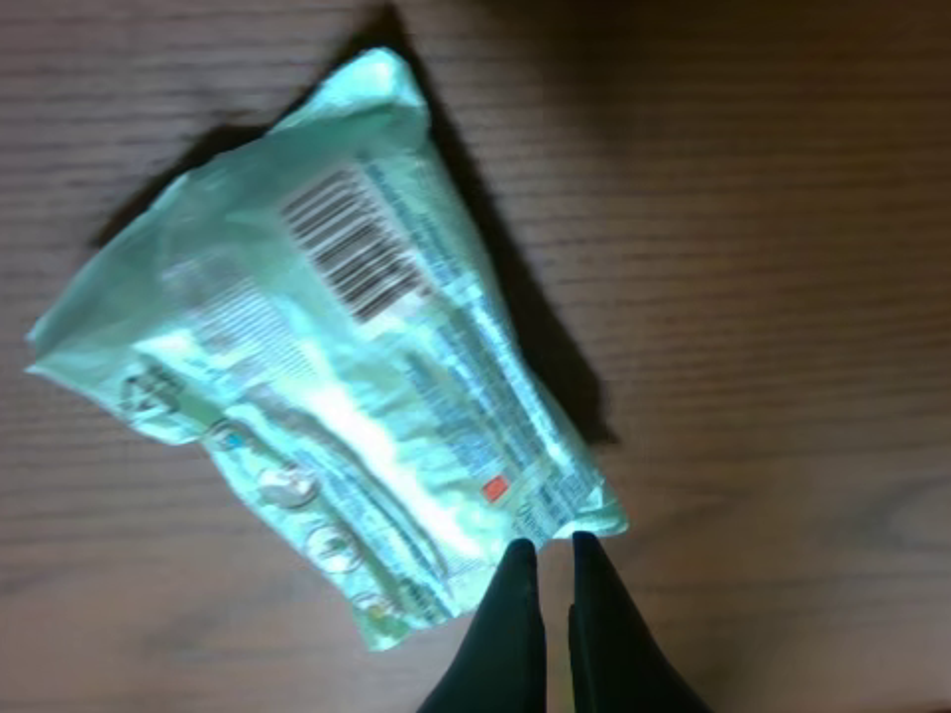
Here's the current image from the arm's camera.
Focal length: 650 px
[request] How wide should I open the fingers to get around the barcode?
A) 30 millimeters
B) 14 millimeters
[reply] B) 14 millimeters
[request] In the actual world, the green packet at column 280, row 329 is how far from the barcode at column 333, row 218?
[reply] 21 millimeters.
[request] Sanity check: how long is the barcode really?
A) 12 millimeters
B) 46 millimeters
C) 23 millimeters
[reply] C) 23 millimeters
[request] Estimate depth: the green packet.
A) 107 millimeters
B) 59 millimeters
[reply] A) 107 millimeters
